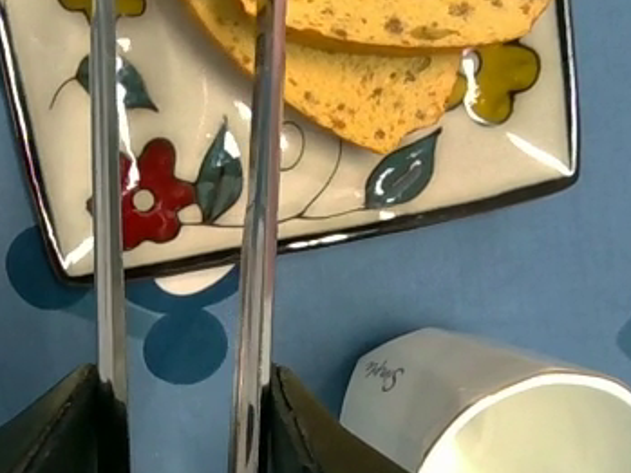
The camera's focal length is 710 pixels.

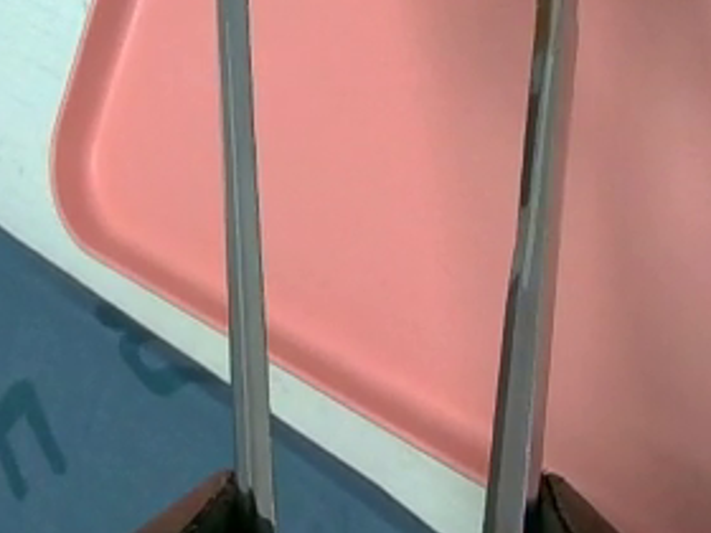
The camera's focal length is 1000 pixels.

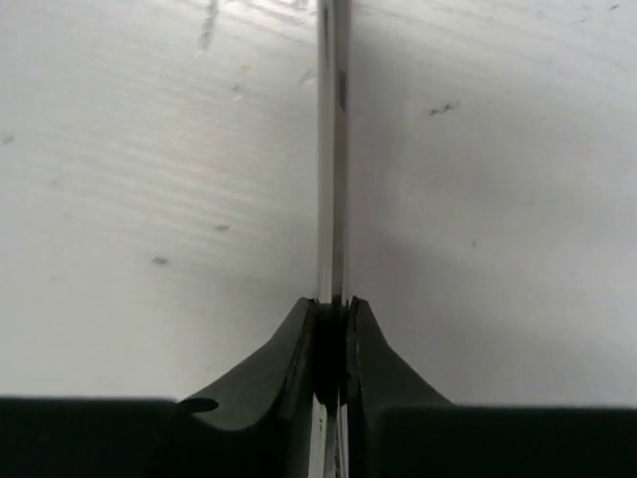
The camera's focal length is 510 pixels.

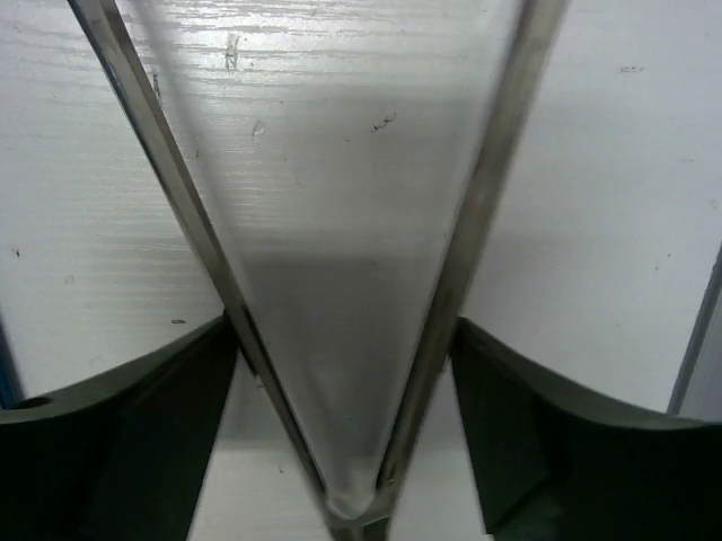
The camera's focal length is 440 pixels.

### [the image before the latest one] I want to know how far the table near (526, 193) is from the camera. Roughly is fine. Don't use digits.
fourteen centimetres

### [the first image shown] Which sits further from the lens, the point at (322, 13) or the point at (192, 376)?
the point at (192, 376)

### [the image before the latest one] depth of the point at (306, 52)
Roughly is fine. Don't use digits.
thirteen centimetres

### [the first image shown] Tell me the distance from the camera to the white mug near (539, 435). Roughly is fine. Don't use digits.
twenty-six centimetres

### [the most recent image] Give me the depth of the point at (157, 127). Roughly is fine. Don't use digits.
twelve centimetres

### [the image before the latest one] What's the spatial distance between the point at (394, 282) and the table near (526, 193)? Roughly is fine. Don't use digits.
five centimetres

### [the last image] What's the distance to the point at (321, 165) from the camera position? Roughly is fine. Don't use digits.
thirteen centimetres

